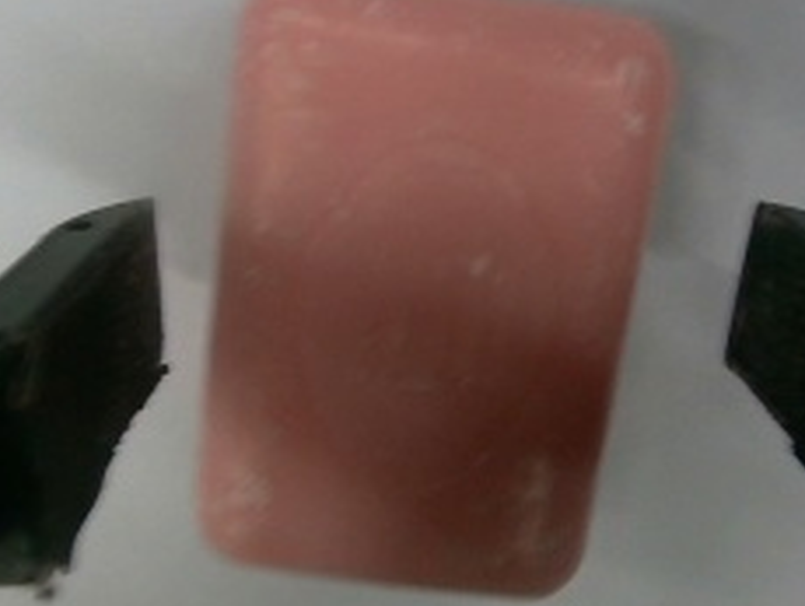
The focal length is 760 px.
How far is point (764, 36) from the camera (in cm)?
11.5
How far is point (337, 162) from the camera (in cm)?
9.0
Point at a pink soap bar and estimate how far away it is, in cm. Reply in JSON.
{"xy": [449, 117], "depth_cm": 8.8}
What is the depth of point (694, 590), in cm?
13.2
